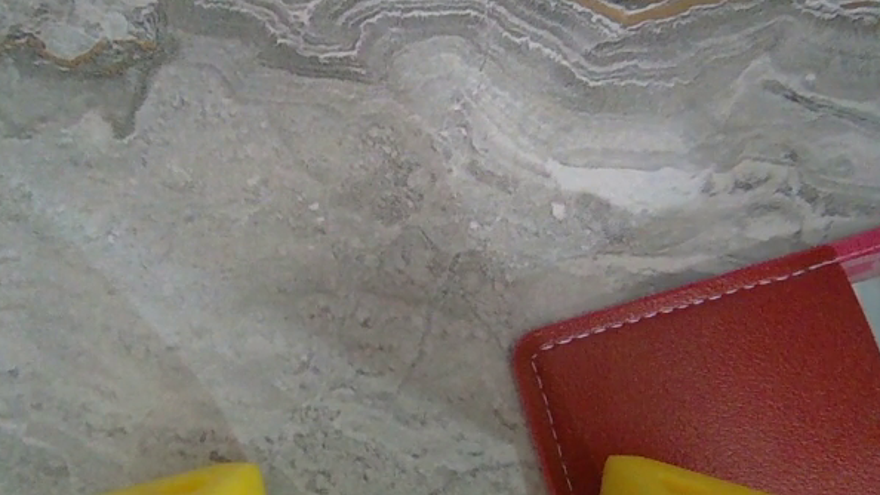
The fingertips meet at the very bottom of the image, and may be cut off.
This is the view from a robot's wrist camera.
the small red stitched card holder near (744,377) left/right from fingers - 5.4 cm right
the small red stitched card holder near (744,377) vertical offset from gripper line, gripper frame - 1.3 cm up
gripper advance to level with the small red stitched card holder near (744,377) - 1.3 cm
